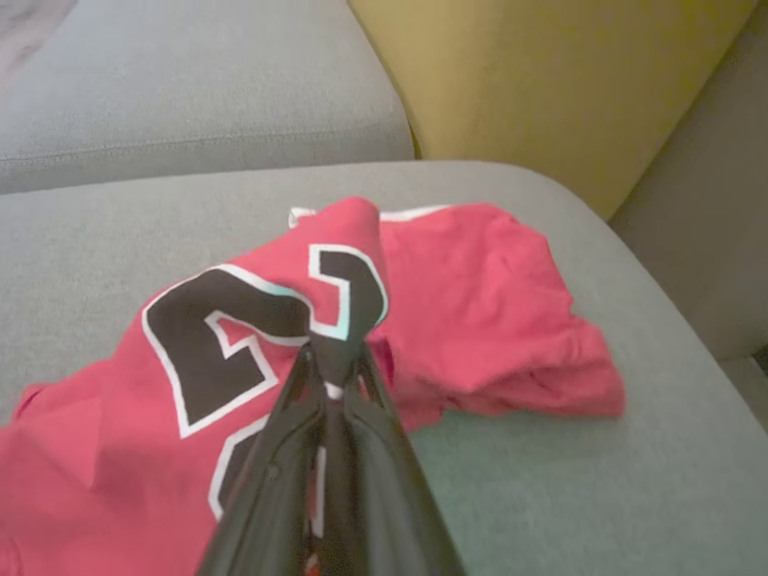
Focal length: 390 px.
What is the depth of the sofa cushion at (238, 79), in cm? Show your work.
Real size ≈ 49.2 cm
Opposite edges: (5, 100), (382, 67)
Size in the image = √((382 - 5)² + (100 - 67)²) = 378 px
Distance = focal length × real size / size in the image = 390 × 49.2 / 378 = 50.8 cm
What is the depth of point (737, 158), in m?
0.42
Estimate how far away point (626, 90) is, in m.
0.42
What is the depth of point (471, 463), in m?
0.19
